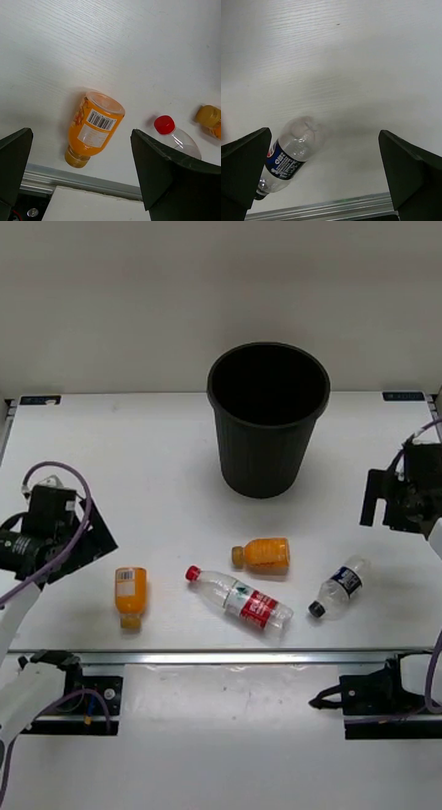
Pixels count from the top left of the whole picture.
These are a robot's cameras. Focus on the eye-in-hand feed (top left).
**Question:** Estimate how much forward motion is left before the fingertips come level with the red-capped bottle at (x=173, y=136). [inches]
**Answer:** approximately 3.4 in

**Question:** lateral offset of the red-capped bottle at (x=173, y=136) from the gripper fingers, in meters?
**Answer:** right: 0.155 m

